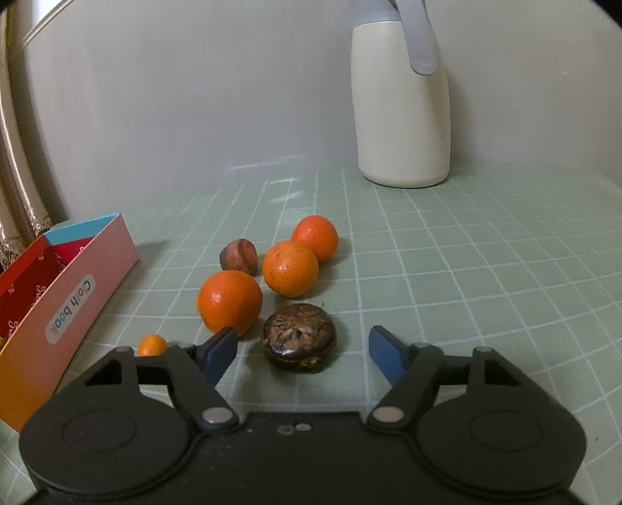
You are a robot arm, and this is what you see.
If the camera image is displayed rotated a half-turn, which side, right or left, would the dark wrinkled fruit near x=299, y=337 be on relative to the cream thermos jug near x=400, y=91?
Right
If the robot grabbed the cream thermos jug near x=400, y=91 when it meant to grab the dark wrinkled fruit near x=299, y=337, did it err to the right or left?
Right
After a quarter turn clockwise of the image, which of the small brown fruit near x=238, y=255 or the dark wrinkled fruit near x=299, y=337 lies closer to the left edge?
The dark wrinkled fruit
